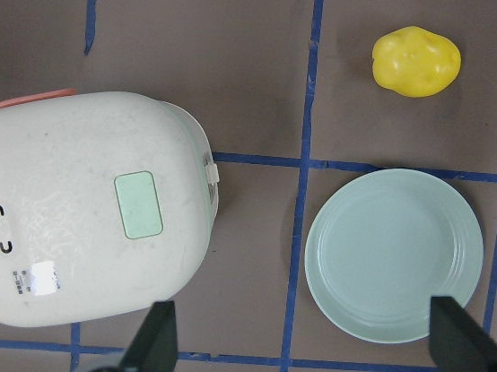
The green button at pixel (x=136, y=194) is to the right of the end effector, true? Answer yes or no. no
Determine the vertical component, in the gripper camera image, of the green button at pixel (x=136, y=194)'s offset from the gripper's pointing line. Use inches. up by 0.8 in
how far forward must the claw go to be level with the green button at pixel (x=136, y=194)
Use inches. 5.0 in
